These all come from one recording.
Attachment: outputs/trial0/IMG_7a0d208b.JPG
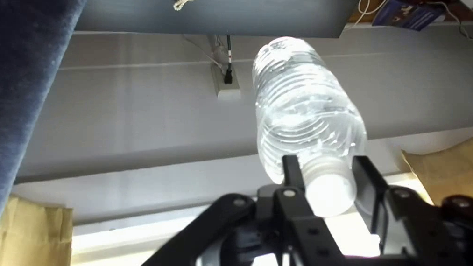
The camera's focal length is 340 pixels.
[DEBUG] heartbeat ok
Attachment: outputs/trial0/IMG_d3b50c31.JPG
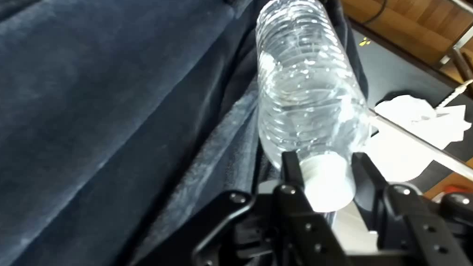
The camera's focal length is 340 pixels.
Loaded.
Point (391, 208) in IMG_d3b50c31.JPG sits 11 cm from the camera.
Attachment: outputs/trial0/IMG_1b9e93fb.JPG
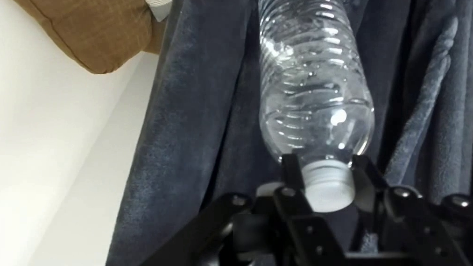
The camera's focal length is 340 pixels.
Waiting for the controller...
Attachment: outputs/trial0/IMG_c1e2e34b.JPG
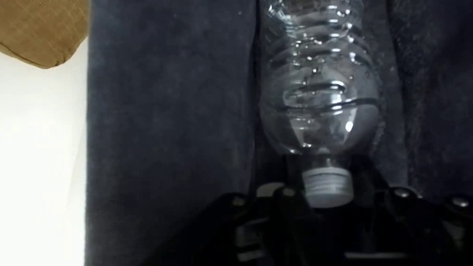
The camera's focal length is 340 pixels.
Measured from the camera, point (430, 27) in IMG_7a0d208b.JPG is 155 cm away.
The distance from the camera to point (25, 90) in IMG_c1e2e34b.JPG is 121 cm.
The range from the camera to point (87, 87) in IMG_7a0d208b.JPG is 98 cm.
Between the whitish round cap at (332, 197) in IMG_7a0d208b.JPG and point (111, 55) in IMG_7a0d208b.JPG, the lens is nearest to the whitish round cap at (332, 197) in IMG_7a0d208b.JPG.
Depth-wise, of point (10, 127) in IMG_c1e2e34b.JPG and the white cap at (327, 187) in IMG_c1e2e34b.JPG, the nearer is the white cap at (327, 187) in IMG_c1e2e34b.JPG.
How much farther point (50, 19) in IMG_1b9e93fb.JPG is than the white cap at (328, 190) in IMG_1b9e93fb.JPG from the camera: 92 cm.
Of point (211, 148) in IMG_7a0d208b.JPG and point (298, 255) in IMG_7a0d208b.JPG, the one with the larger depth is point (211, 148) in IMG_7a0d208b.JPG.
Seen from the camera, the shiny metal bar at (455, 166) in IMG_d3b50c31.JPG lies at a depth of 58 cm.
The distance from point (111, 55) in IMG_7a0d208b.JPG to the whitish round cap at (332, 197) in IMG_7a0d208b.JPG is 103 cm.
